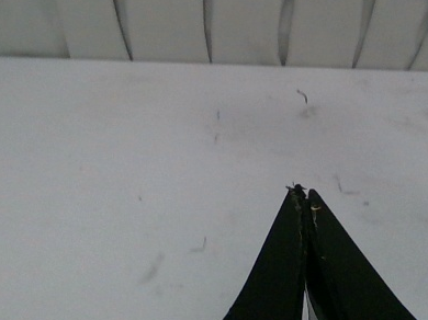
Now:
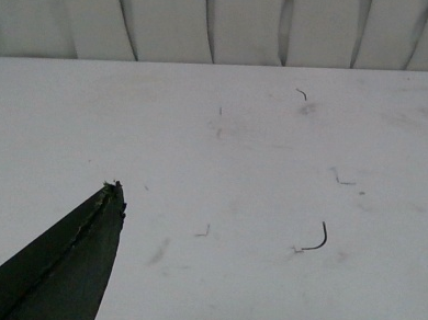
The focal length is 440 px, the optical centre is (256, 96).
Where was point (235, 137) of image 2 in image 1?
[233, 142]
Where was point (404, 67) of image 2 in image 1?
[408, 67]
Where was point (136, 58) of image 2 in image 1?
[131, 58]
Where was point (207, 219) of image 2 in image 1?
[204, 232]
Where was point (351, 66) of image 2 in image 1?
[354, 66]
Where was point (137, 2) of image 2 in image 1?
[131, 0]
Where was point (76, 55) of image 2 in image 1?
[68, 54]
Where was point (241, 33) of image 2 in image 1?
[240, 32]
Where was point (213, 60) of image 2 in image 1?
[210, 60]
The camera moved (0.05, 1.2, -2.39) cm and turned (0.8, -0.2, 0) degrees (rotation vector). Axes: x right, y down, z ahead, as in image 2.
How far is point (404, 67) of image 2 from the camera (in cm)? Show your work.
Same point in image 1: (408, 67)
Lens distortion: small
Corrected for the turn = (408, 67) rotated by (-0.8, 0.2, 0) degrees = (410, 73)
Disparity in x = 410 - 404 = 6 px, too small to triangulate
Estimated depth ≈ 71.1 cm
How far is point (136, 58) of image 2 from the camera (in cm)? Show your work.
Same point in image 1: (131, 58)
Lens distortion: small
Corrected for the turn = (131, 58) rotated by (-0.8, 0.2, 0) degrees = (133, 64)
Disparity in y = 64 - 58 = 6 px, too small to triangulate
Estimated depth ≈ 71.0 cm
